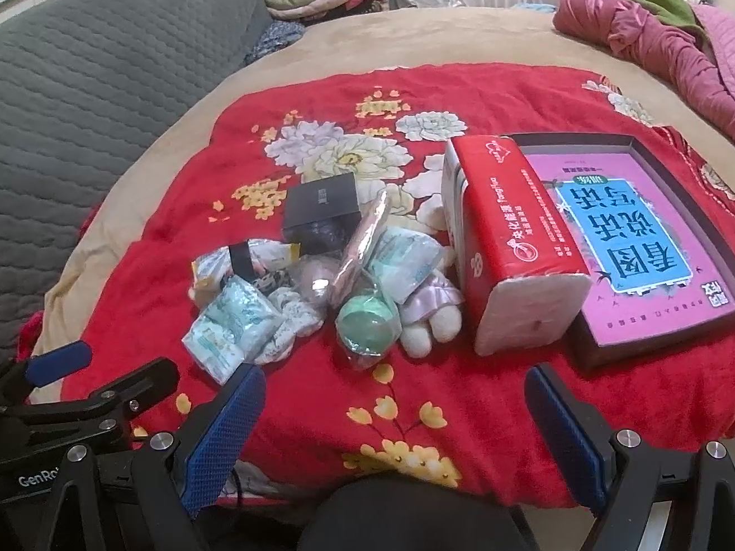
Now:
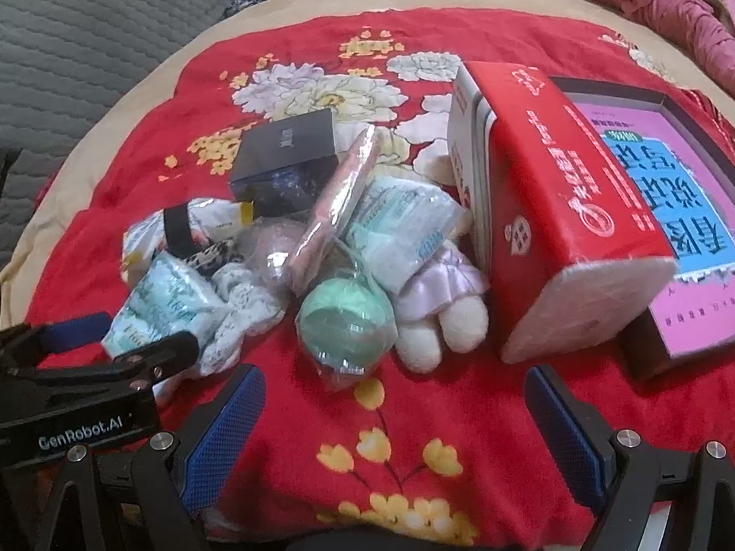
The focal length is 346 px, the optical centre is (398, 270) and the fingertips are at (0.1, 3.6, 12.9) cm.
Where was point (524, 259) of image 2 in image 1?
[479, 279]
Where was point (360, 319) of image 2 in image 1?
[378, 317]
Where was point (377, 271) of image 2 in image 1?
[388, 290]
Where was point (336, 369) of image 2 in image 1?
[361, 354]
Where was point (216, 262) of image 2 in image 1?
[272, 286]
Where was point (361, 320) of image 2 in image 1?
[379, 318]
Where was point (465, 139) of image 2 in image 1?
[450, 197]
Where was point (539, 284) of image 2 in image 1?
[487, 294]
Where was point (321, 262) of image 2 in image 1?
[352, 284]
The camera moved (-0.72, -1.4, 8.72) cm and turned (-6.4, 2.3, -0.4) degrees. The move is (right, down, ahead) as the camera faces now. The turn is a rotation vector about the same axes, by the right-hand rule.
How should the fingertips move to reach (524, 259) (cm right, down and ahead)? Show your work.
In image 1: (479, 279)
Lens distortion: small
Corrected for the turn = (479, 279) rotated by (6.4, -2.3, 0.4) degrees = (465, 241)
Parallax in x = 465 − 524 = -59 px
Pixels from centre = 465 − 398 = 67 px
Depth = (focal length × move right − pixels from centre × move ahead) ÷ parallax = (346 × (-0.72) − 67 × 8.72) ÷ (-59) = (-249.12 − 584.24) ÷ (-59) = -833.36 ÷ (-59) = 14.1 cm
Right of the camera ≈ 5.4 cm
Down from the camera ≈ -0.5 cm
From the fingertips = (right, down, depth) − fingertips = (5.4, -0.5, 14.1) − (0.1, 3.6, 12.9) = (5.3, -4.1, 1.2) cm
Between the fingers? no
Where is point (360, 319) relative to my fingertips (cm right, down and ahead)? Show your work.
In image 1: (378, 317)
Lens distortion: small
Corrected for the turn = (378, 317) rotated by (6.4, -2.3, 0.4) degrees = (364, 278)
Parallax in y = 278 − 319 = -41 px
Pixels from centre = 278 − 270 = 8 px
Depth = (focal length × move down − pixels from centre × move ahead) ÷ parallax = (346 × (-1.4) − 8 × 8.72) ÷ (-41) = (-484.4 − 69.76) ÷ (-41) = -554.16 ÷ (-41) = 13.5 cm
Right of the camera = (x − centre x) × depth ÷ focal length = (360 − 398) × 13.5 ÷ 346 = -1.5 cm
Down from the camera = (y − centre y) × depth ÷ focal length = (319 − 270) × 13.5 ÷ 346 = 1.9 cm
From the fingertips = (right, down, depth) − fingertips = (-1.5, 1.9, 13.5) − (0.1, 3.6, 12.9) = (-1.6, -1.7, 0.6) cm
Between the fingers? maybe
